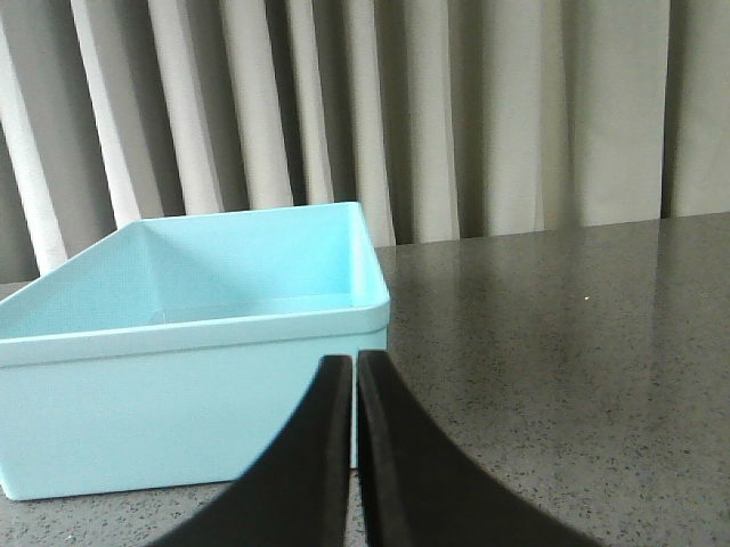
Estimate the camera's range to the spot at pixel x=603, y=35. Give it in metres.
The camera is 0.689 m from the spot at pixel x=603, y=35.
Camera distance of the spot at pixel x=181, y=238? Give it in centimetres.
The depth is 58.6 cm.
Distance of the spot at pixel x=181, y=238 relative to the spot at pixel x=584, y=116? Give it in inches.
They're about 20.6 in apart.
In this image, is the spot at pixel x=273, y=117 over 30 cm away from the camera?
yes
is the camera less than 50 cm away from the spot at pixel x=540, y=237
no
